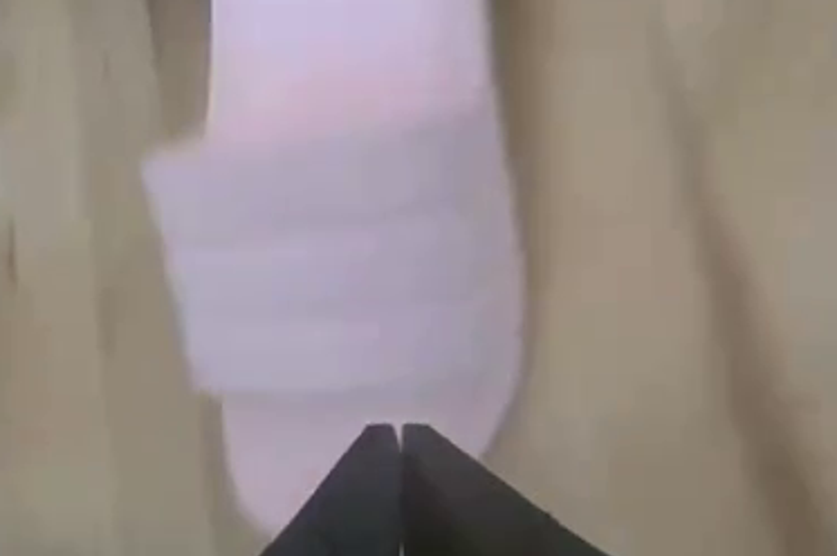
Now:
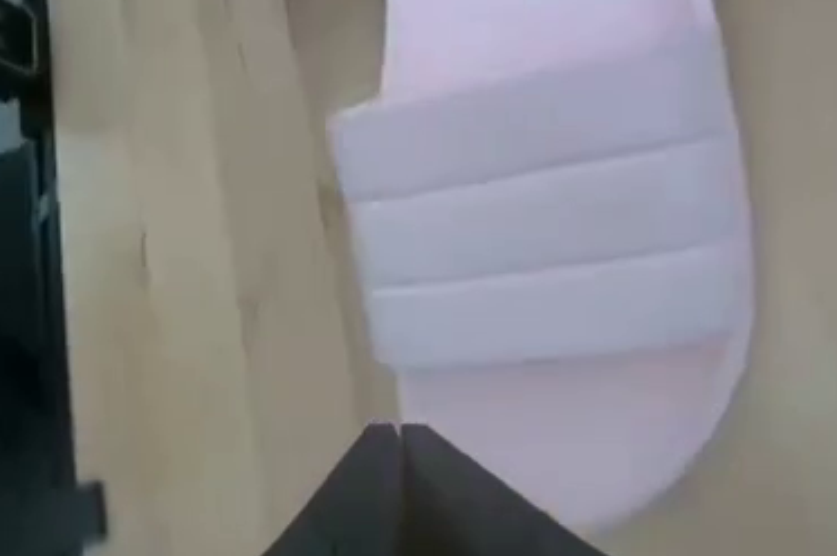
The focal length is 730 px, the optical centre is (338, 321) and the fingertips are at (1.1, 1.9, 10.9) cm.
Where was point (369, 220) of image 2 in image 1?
[184, 264]
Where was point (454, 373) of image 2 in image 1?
[269, 396]
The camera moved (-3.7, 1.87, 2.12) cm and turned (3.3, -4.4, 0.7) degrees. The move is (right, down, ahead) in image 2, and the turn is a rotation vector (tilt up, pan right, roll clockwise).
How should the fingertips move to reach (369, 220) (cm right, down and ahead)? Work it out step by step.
Match in image 1: (184, 264)
Lens distortion: small
Without the rotation = (184, 264) rotated by (-3.3, 4.4, -0.7) degrees = (242, 308)
Parallax in x = 242 - 369 = -127 px
Pixels from centre = 242 - 338 = -96 px
Depth = (focal length · move right - pixels from centre · move ahead) / parallax = (730 · (-3.7) - (-96) · 2.12) / (-127) = (-2701 - (-203.52)) / (-127) = -2497.48 / (-127) = 19.7 cm
Right of the camera = (x - centre x) · depth / focal length = (369 - 338) · 19.7 / 730 = 0.8 cm
Down from the camera = (y - centre y) · depth / focal length = (220 - 321) · 19.7 / 730 = -2.7 cm
From the fingertips = (right, down, depth) - fingertips = (0.8, -2.7, 19.7) - (1.1, 1.9, 10.9) = (-0.3, -4.6, 8.8) cm
Would the fingertips close on that exact spot? no
